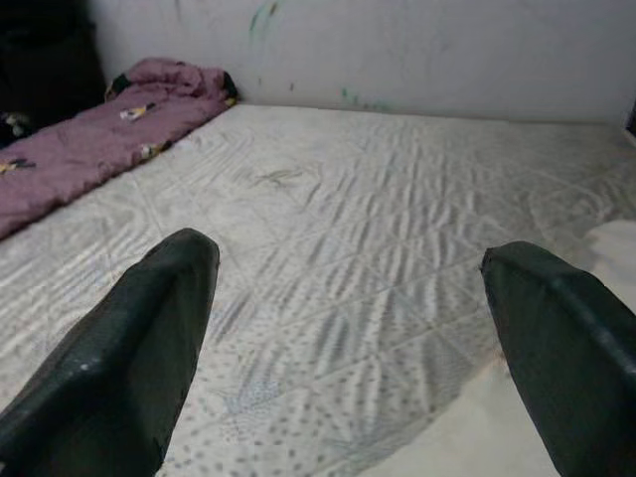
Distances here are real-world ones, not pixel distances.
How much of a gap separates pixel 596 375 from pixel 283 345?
1.700ft

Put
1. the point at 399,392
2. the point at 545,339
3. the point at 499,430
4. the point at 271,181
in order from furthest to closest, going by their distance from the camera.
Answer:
the point at 271,181, the point at 399,392, the point at 499,430, the point at 545,339

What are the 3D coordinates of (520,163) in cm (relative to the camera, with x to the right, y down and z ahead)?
(50.6, -17.4, 101.9)

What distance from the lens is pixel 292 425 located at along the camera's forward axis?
0.460 meters

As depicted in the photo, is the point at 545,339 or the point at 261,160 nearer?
the point at 545,339

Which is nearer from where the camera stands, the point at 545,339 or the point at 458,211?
the point at 545,339

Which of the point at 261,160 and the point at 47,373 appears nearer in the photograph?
the point at 47,373

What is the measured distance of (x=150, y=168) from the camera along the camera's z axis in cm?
105.6

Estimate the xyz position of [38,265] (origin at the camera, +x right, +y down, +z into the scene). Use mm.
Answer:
(-502, 59, 723)

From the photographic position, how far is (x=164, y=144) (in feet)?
3.791

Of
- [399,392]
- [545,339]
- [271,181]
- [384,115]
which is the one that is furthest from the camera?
[384,115]

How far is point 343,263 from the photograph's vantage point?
0.700 m

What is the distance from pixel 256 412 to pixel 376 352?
17.2cm

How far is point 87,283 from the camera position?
67.7 centimetres

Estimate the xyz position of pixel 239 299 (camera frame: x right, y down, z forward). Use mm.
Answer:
(-123, 104, 633)

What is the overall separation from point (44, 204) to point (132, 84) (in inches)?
31.30

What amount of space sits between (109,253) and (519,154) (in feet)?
3.269

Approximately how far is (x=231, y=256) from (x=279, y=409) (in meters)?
0.317

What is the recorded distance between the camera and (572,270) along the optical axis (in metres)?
0.077

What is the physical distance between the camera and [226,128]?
50.23 inches

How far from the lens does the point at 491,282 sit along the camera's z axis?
0.100 m

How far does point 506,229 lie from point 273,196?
1.587 feet

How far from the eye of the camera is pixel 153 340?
0.209ft
